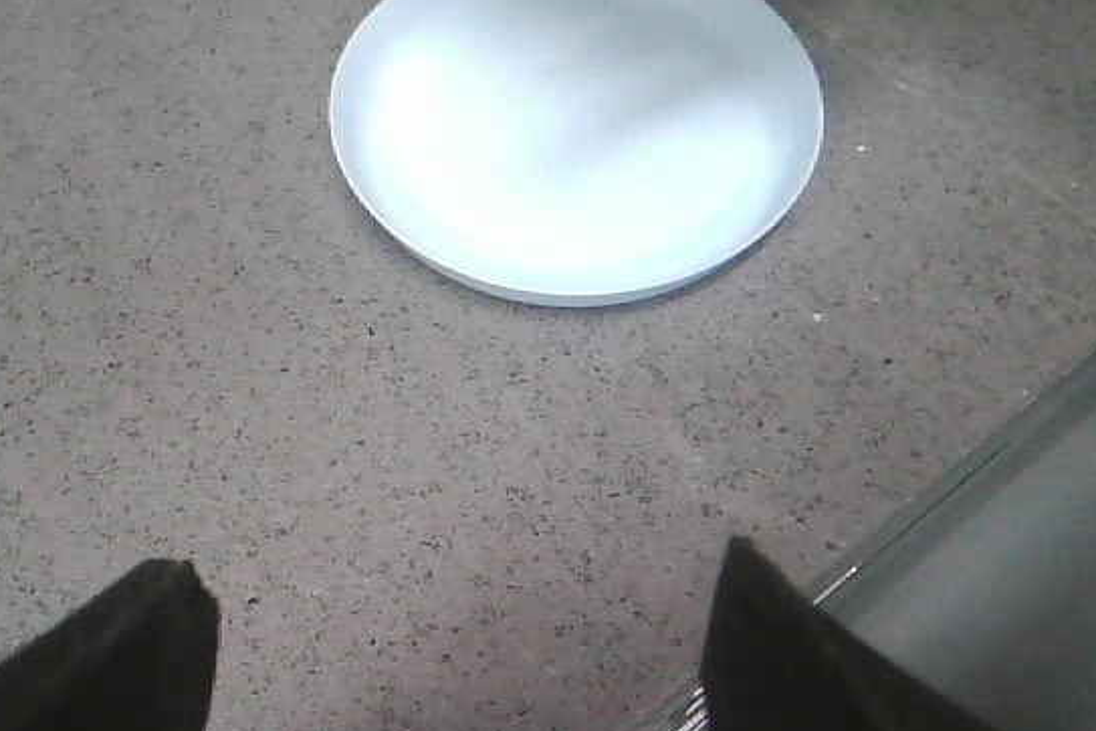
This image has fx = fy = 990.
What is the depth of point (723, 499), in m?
0.313
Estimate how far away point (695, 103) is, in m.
0.391
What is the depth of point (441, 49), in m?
0.407
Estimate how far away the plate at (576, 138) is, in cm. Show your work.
Physical span ≈ 17.8 cm
Edges: (334, 137), (820, 137)
Span in the image = 820 - 334 = 486 px
Distance = focal length · physical span / span in the image = 990 · 17.8 / 486 = 36.3 cm
